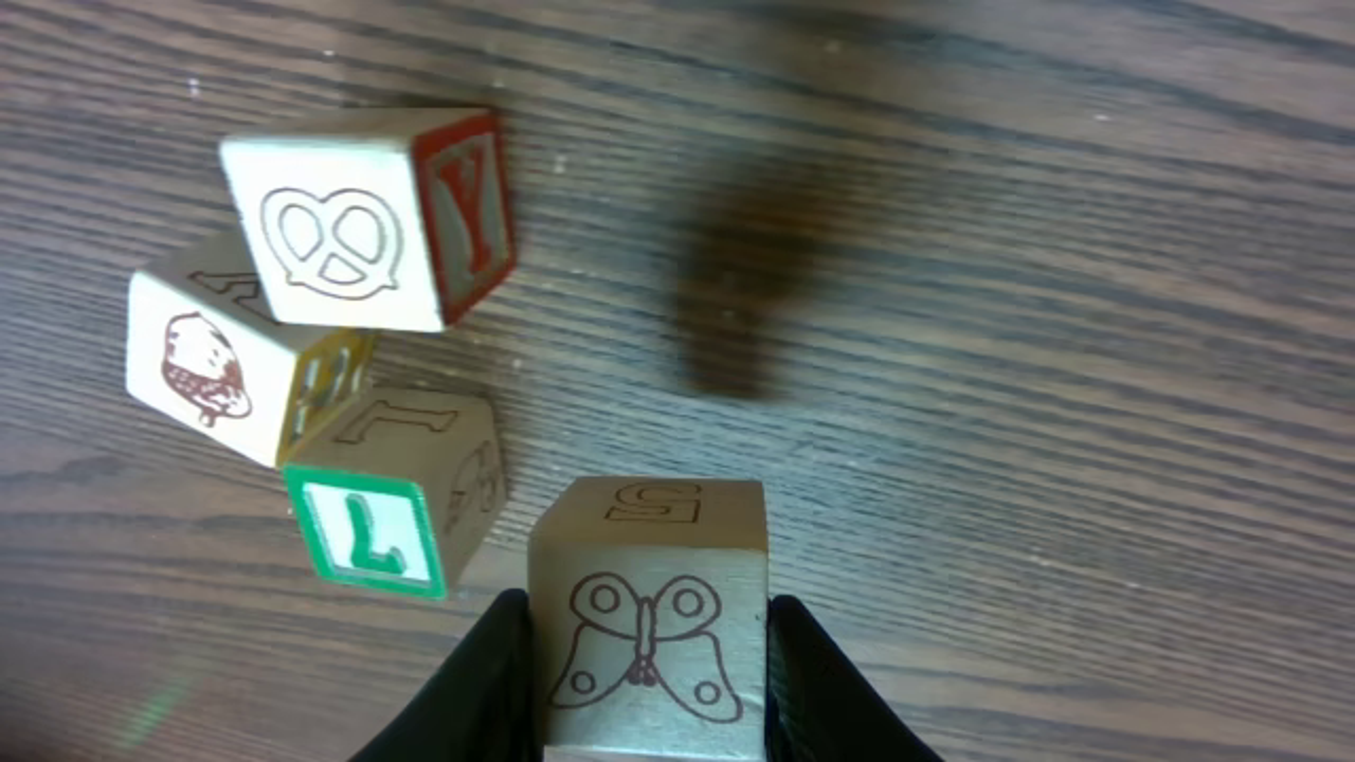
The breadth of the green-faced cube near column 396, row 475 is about 44 mm.
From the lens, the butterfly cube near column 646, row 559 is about 85 mm away.
